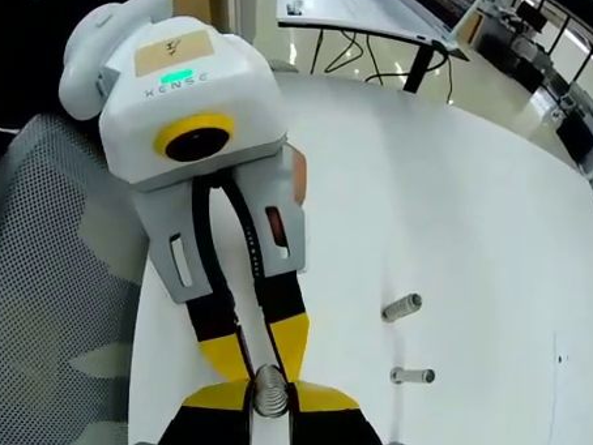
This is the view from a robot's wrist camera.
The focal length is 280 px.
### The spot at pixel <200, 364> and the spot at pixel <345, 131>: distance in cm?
Approx. 34.0cm.

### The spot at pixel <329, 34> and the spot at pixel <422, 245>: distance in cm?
Approx. 267.1cm.

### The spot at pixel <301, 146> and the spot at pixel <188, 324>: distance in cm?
Approx. 24.8cm.

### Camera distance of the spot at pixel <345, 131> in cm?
Approx. 37.5cm.

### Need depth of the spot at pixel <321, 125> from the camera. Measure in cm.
Approx. 37.3cm.

